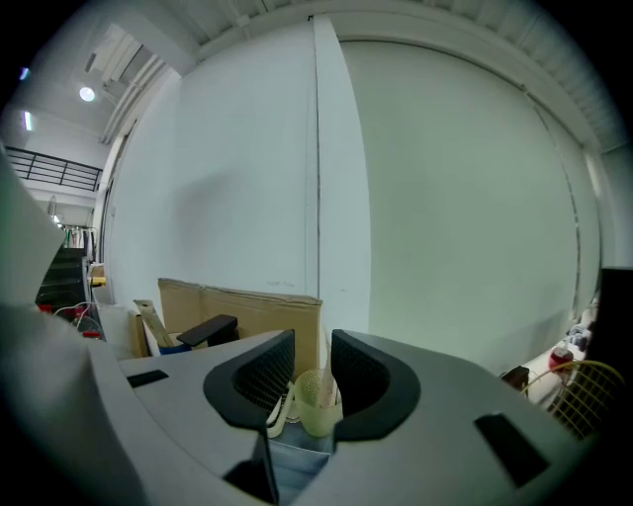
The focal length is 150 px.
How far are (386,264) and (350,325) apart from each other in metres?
0.178

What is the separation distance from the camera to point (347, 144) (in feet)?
0.853

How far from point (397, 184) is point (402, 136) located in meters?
0.159

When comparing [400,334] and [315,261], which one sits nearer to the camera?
[315,261]

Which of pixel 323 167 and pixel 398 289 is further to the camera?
pixel 398 289

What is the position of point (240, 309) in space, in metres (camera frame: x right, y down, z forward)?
(-0.158, 0.118, 0.287)

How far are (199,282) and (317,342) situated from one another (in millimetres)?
358

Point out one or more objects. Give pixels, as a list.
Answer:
- pale translucent cup (319,403)
- thin toothbrush (327,381)

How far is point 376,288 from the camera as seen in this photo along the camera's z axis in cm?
35.0

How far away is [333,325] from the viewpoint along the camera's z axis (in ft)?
0.837

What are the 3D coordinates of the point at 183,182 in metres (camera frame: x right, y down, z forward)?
(-0.455, -0.247, 0.385)

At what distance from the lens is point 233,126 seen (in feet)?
1.150

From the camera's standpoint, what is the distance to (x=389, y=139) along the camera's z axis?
33.1 centimetres

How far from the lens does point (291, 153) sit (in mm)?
312

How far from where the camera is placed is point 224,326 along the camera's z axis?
0.692 ft

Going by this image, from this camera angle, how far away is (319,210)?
0.885 feet

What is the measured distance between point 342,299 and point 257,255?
0.674 feet

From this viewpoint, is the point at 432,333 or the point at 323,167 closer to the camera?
the point at 323,167
